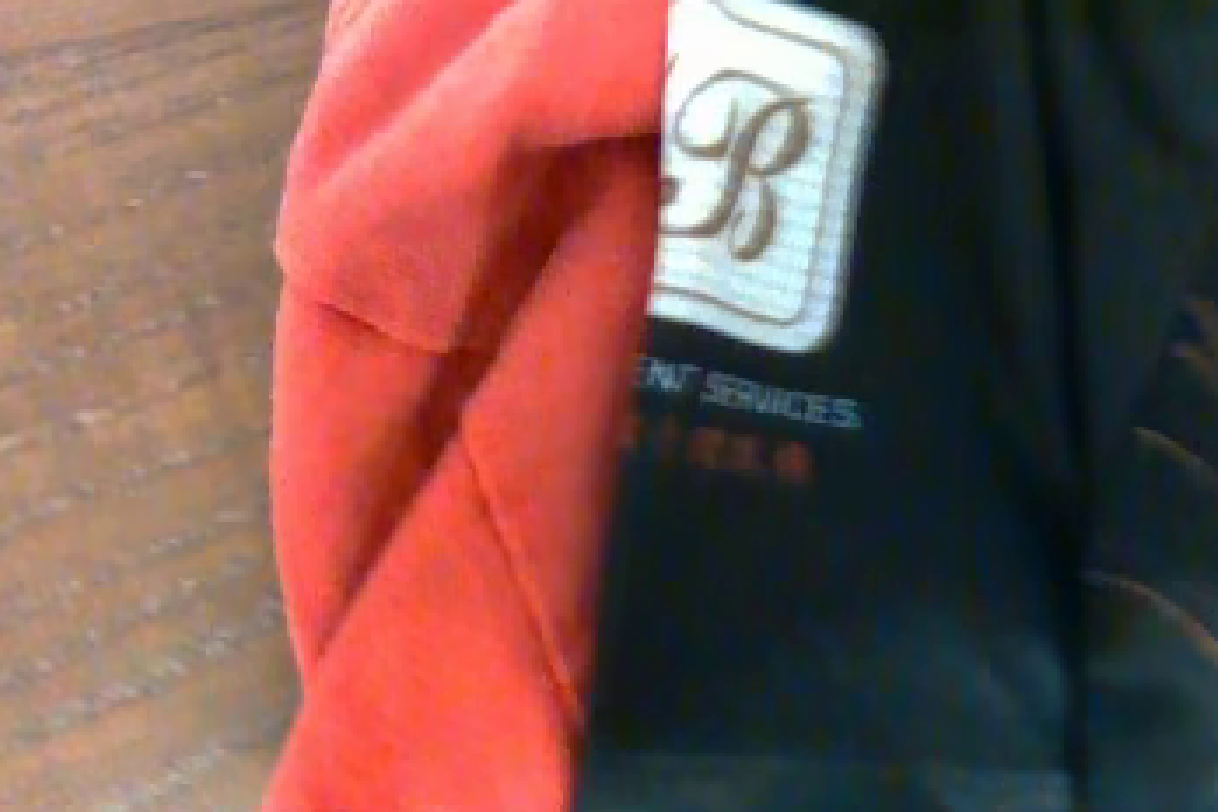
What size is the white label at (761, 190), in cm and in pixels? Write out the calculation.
Actual span ≈ 3.7 cm
Edge pixels: (748, 341), (779, 0)
Span in the image = √((779 − 748)² + (341 − 0)²) = 342 px
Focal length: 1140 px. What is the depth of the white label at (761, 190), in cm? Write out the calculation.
Depth = focal length × actual span ÷ span in the image = 1140 × 3.7 ÷ 342 = 12.3 cm
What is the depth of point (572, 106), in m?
0.118
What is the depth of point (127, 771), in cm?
13.1
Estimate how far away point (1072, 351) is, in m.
0.129
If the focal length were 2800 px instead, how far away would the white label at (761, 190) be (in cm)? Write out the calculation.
Depth = focal length × actual span ÷ span in the image = 2800 × 3.7 ÷ 342 = 30.3 cm
